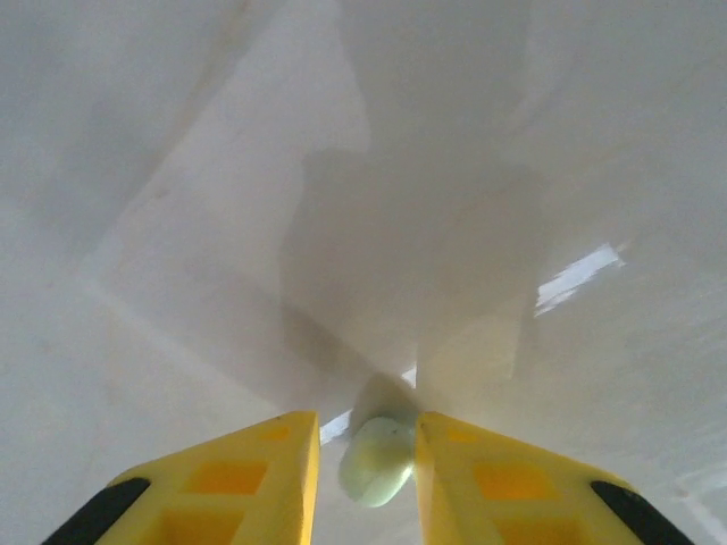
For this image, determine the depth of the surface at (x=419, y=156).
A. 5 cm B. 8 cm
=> B.
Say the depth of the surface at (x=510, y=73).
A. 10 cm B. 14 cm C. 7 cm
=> C.
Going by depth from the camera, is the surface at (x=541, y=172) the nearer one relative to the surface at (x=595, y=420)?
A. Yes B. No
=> A.
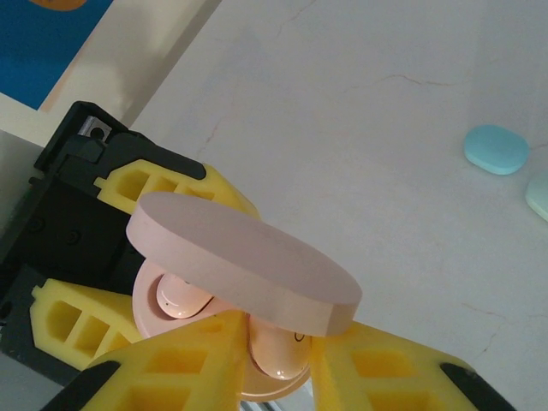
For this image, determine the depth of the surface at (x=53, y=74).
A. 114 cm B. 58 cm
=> B.
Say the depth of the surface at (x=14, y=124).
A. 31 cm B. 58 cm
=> B.
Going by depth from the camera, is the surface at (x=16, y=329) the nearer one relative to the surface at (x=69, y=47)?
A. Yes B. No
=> A.
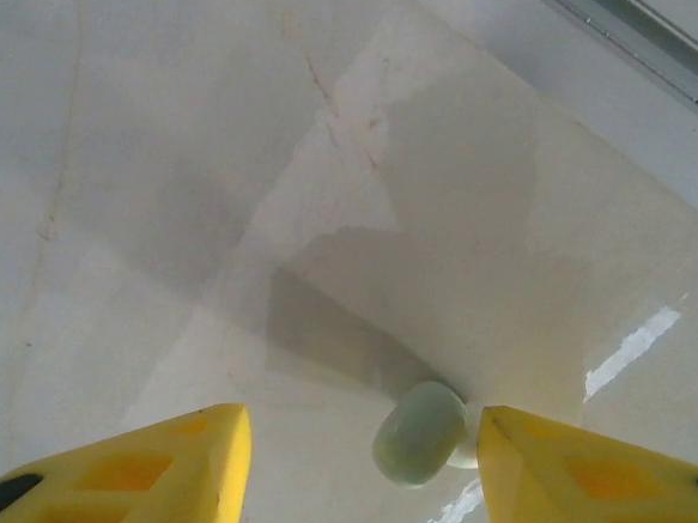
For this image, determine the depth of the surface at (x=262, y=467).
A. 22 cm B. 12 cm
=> B.
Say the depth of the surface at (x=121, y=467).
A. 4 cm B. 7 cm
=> B.
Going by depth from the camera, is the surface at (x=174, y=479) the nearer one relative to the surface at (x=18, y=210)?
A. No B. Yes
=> B.
